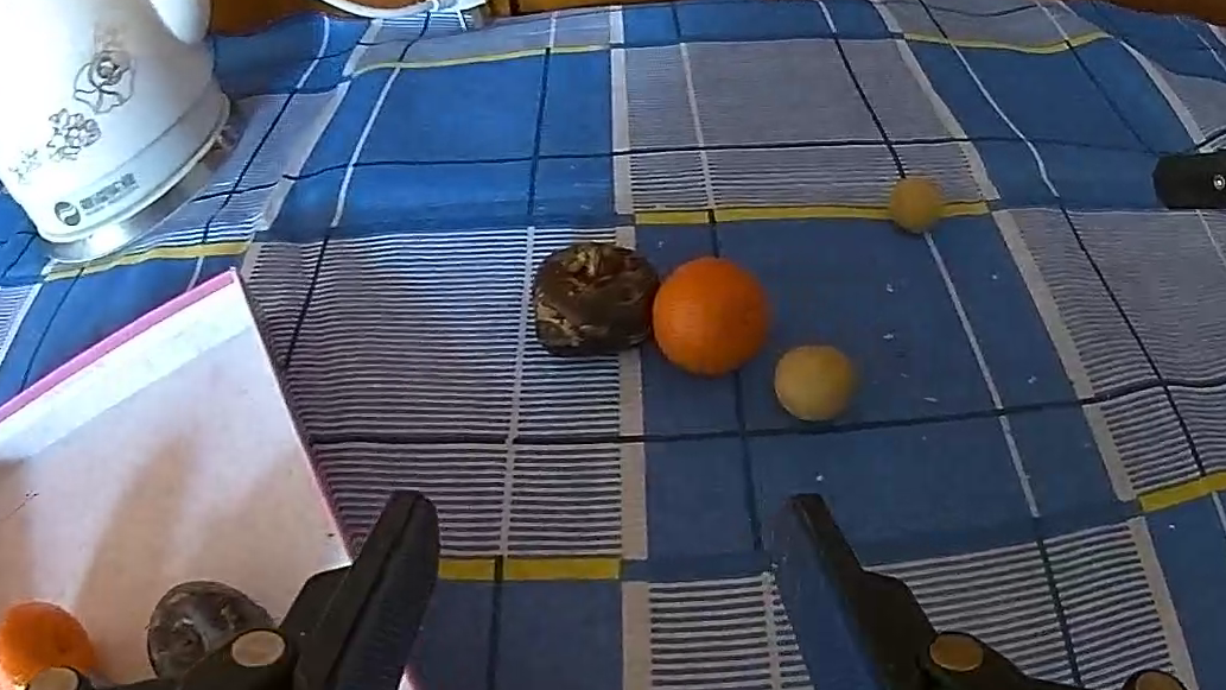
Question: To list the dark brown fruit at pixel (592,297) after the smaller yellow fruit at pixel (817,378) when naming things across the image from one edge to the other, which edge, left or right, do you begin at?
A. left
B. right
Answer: B

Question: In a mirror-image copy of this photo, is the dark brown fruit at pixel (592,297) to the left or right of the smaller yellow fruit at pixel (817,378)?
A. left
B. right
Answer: B

